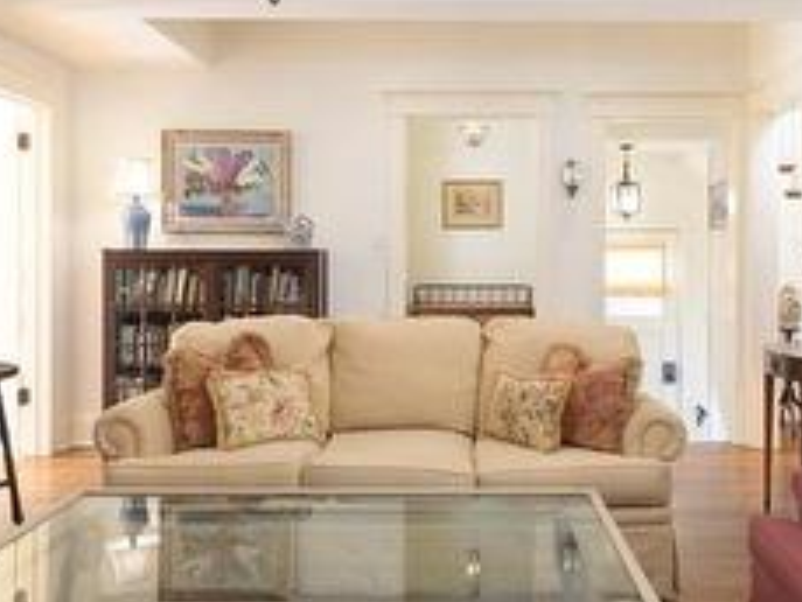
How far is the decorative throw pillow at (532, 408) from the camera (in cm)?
321.9
